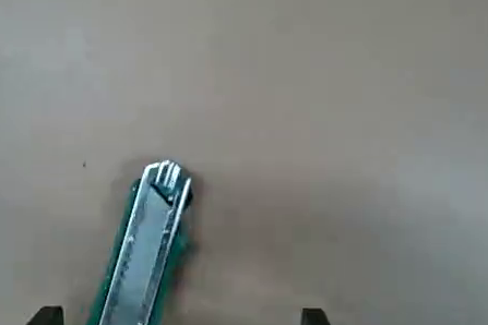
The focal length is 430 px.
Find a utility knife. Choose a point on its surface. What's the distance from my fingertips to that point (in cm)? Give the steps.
Where the fingertips would meet: pixel (184, 316), depth ~ 15.6 cm
Utility knife: pixel (135, 288), depth ~ 18.2 cm
Forward = object depth - fingertip depth = 18.2 - 15.6 = 2.6 cm
Right of the fingertips ~ -2.2 cm
Down from the fingertips ~ -0.4 cm
Straight-line distance = sqrt(forward**2 + right**2 + down**2) = sqrt(2.6**2 + (-2.2)**2 + (-0.4)**2) = 3.4 cm
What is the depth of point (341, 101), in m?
0.192
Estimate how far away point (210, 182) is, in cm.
19.4
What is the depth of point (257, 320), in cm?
19.9
